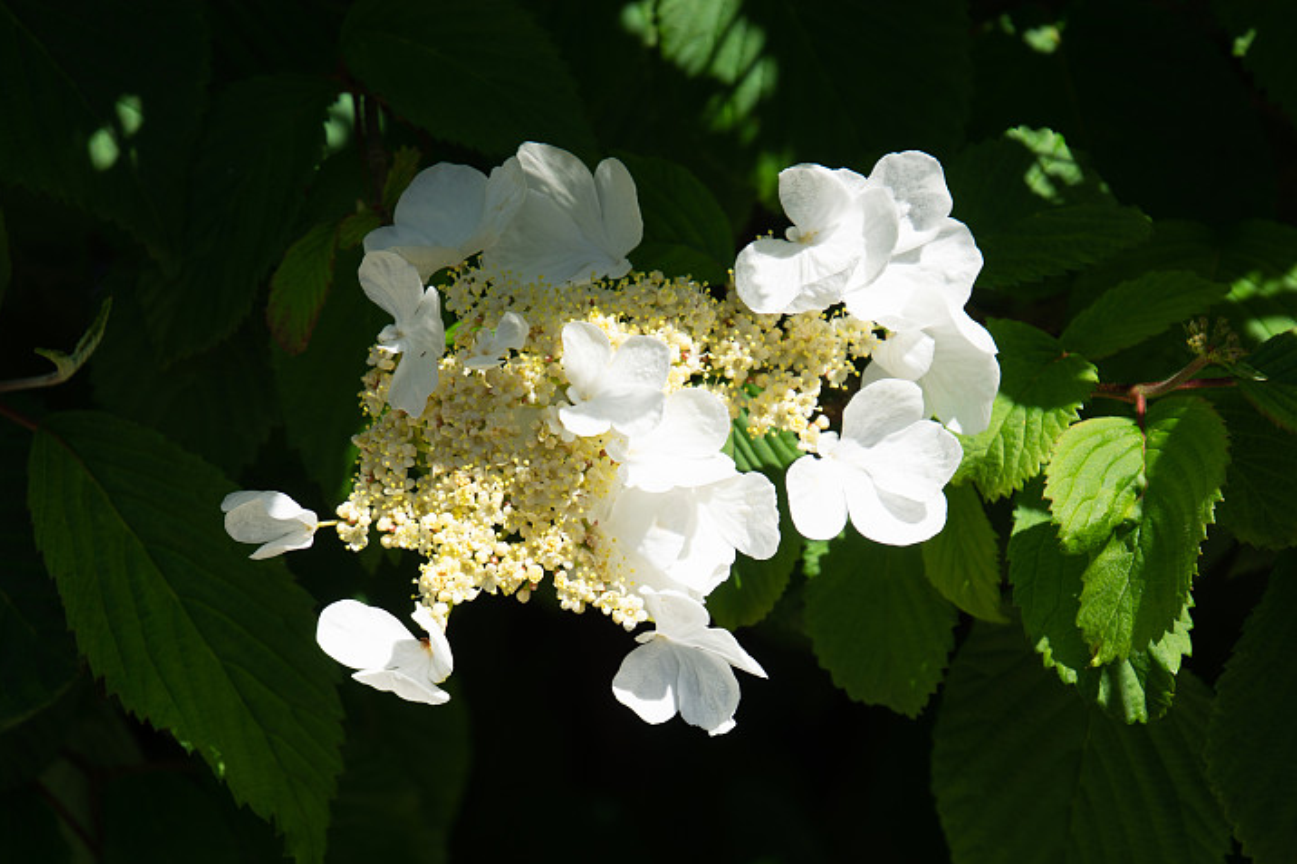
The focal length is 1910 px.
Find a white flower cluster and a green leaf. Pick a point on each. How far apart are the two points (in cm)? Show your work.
White flower cluster: at (640, 410), depth ≈ 22.2 cm
Green leaf: at (189, 616), depth ≈ 28.6 cm
Offset in the image plane ≈ 7.1 cm
Depth offset = 28.6 − 22.2 = 6.4 cm
Distance = √(offset in the image plane² + depth offset²) = √(7.1² + 6.4²) = 9.6 cm
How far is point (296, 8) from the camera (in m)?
0.336
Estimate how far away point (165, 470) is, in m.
0.294
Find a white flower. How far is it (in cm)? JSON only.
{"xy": [877, 471], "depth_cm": 23.8}
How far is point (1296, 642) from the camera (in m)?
0.292
